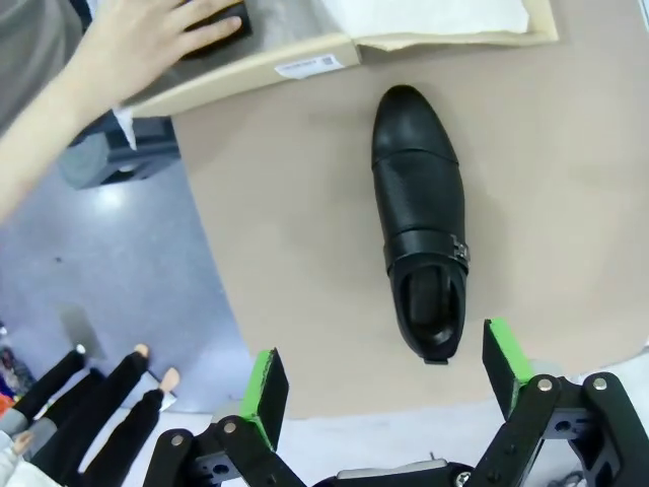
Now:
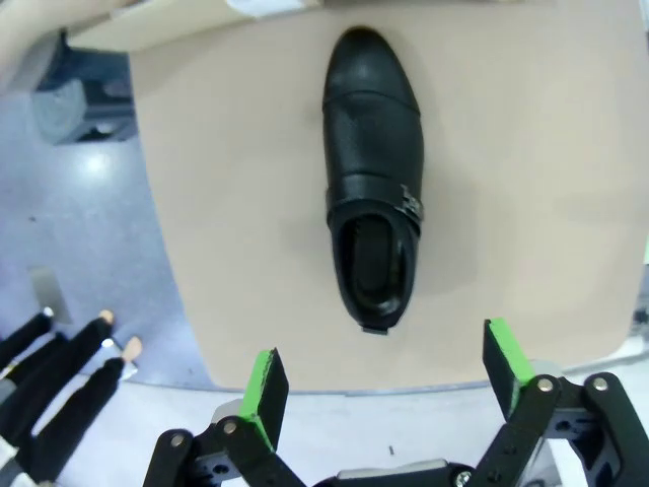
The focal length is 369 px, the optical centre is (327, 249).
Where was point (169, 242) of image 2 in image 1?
[229, 293]
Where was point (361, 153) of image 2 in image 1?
[413, 210]
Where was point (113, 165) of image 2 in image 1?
[137, 203]
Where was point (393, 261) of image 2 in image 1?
[445, 297]
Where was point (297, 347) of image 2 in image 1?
[356, 377]
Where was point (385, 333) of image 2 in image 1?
[446, 363]
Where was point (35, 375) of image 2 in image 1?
[77, 413]
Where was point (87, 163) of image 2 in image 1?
[111, 203]
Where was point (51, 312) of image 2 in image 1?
[83, 349]
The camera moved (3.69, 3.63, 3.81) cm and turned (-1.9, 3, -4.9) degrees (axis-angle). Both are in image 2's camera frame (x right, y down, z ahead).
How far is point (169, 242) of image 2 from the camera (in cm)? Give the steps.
Same point in image 1: (229, 293)
Lens distortion: too large to triangulate
Depth by eye ≈ 41.6 cm
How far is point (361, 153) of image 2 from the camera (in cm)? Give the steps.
Same point in image 1: (413, 210)
Lens distortion: small
With the camera's turn undone = (413, 210) rotated by (1.9, -3, 4.9) degrees = (397, 205)
Shift in y = 205 - 153 = 52 px
Pixels from centre = 205 - 249 = -44 px
Depth = (focal length · move down - pixels from centre · move ahead) / shift = (369 · 3.63 - (-44) · 3.81) / 52 = (1339.47 - (-167.64)) / 52 = 1507.11 / 52 = 29.0 cm
